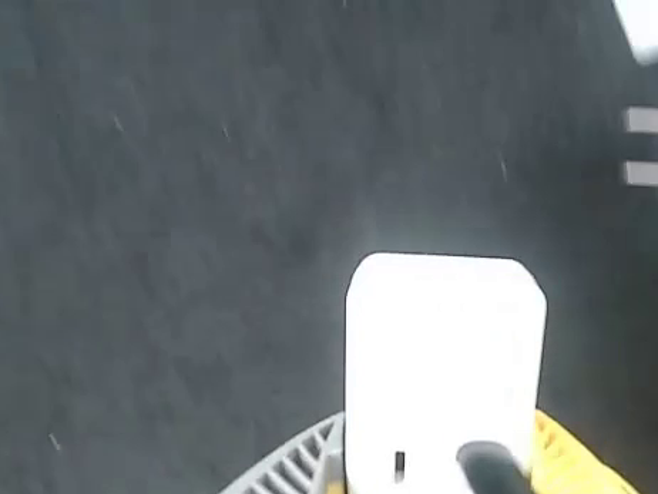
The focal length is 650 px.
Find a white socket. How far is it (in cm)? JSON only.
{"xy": [443, 370], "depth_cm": 10.4}
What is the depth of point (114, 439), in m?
0.19
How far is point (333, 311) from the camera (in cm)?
18.4
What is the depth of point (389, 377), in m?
0.10
